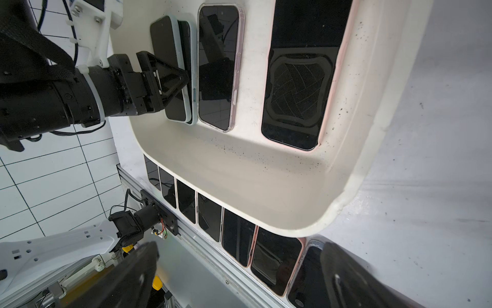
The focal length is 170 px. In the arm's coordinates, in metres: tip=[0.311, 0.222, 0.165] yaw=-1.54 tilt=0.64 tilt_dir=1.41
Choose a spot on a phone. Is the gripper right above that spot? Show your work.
Phone: pixel (221, 18)
Spot straight below the gripper: (314, 163)
Offset right in the image ≈ -0.132 m
Offset up in the image ≈ 0.156 m
Image right, in the arm's axes = (cos(yaw), sin(yaw)) = (cos(-1.54), sin(-1.54)) = (0.031, -1.000)
Image up, in the arm's axes = (-sin(yaw), cos(yaw)) = (1.000, 0.031)
Move = offset right × image right + offset up × image up = -0.132 × (0.031, -1.000) + 0.156 × (1.000, 0.031) = (0.152, 0.137) m
Target = tip + move = (0.311, 0.222) + (0.152, 0.137) = (0.463, 0.359) m
Distance to move = √(0.152² + 0.137²) = 0.205 m
Lined up (within 0.02 m)? 0.205 ≥ 0.02, so no
